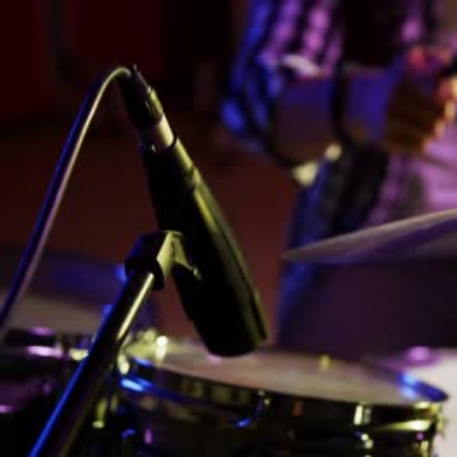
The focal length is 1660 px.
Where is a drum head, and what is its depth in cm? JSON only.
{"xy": [277, 381], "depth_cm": 140.5}
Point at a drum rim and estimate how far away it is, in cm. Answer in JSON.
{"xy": [277, 404], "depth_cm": 128.1}
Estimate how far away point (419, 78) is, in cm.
171.7
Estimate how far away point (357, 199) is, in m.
2.005
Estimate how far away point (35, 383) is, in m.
1.388
